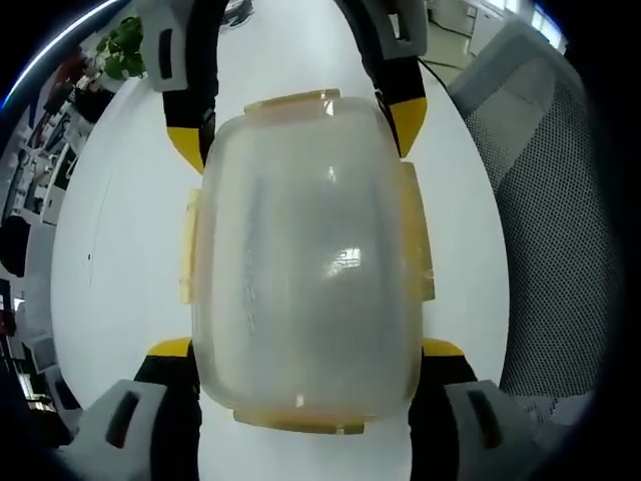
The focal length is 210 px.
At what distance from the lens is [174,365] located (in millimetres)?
62

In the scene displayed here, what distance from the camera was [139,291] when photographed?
18.4cm

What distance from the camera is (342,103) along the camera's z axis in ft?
0.336

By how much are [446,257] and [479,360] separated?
0.099m

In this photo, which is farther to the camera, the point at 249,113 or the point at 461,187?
the point at 461,187

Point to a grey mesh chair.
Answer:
[546,200]

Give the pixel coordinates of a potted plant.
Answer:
(122, 58)

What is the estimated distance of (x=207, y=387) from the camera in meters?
0.073

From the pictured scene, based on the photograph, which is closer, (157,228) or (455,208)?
(455,208)

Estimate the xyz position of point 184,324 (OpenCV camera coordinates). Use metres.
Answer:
(-0.127, 0.079, 0.166)

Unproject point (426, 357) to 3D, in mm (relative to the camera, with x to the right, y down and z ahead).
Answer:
(49, 51, 75)

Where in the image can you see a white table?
(120, 250)

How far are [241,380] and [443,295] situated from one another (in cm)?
14.6

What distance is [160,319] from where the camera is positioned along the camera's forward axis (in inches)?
6.76

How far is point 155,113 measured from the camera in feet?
0.889

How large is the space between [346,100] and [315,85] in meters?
0.152

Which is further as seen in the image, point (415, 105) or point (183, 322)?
point (183, 322)

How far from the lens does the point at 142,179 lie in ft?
0.737

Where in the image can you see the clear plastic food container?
[305,262]

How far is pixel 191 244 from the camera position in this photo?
0.301ft

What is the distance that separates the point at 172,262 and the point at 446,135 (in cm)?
31.0
